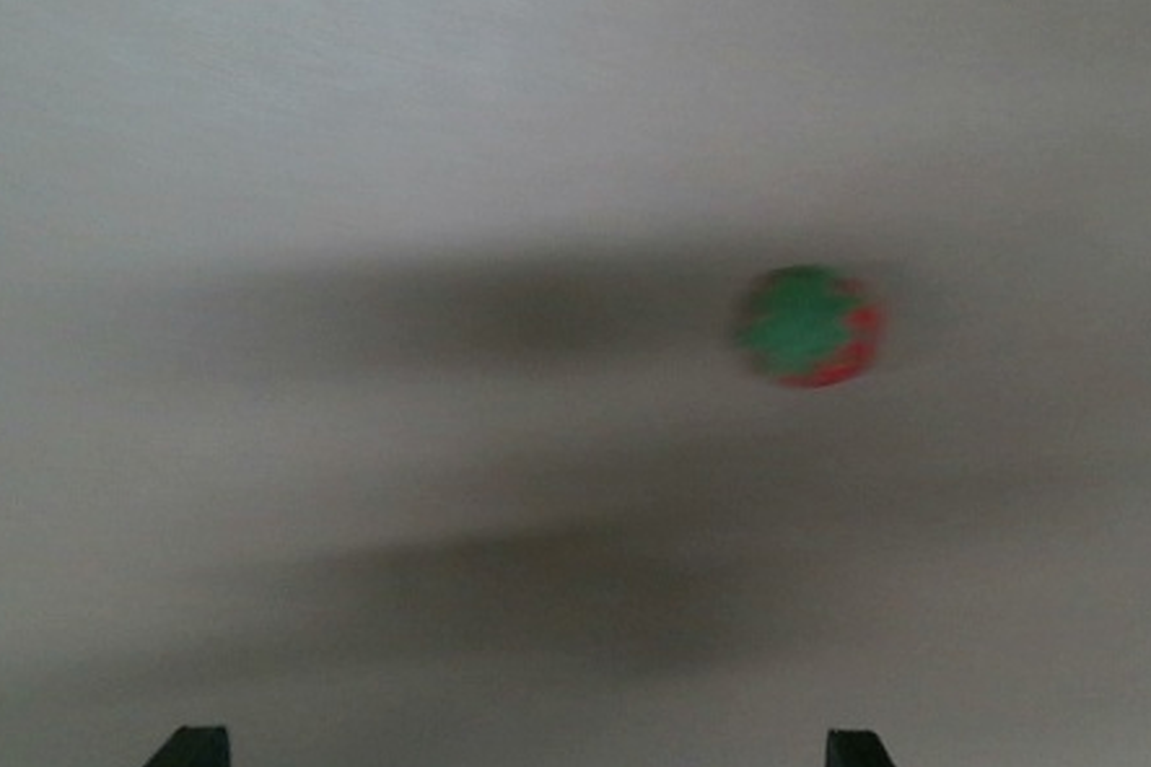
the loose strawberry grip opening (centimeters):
4.1
